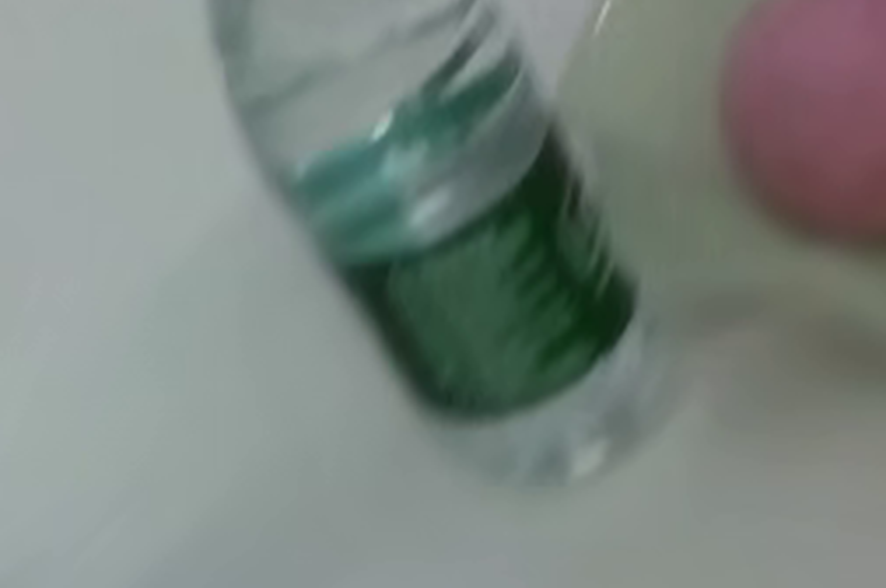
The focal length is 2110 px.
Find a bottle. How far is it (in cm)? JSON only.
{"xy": [428, 187], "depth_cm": 42.8}
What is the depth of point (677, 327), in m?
0.503
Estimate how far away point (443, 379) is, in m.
0.465
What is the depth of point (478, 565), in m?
0.483
